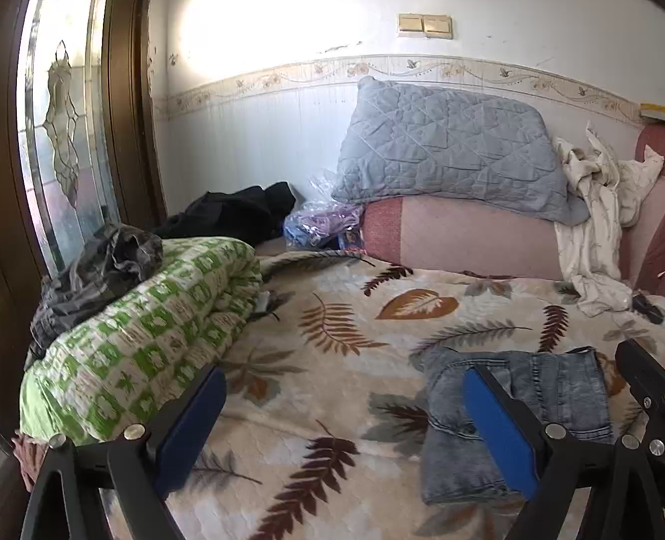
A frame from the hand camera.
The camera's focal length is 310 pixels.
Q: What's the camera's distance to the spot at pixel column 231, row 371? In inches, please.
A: 17.5 inches
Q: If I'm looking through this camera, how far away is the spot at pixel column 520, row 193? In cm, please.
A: 60.7 centimetres
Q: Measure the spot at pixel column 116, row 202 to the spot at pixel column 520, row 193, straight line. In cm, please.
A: 125.3 centimetres
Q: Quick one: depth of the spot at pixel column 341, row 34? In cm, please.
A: 77.6 centimetres
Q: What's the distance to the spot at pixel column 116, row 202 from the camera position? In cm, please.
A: 88.3 centimetres
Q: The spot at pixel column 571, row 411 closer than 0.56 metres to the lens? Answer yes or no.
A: yes
